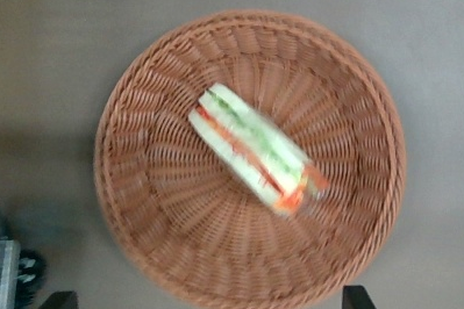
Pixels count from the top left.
Query: Taking depth into account, what's the distance between the round reddish-brown wicker basket at 157,237 and the wedge sandwich at 255,149?
Result: It's about 6.4 inches.
Query: Let me know the depth of the round reddish-brown wicker basket at 157,237.
Result: Somewhere near 18.1 inches.
Query: is the round reddish-brown wicker basket at 157,237 thinner than 5 inches across
Result: no
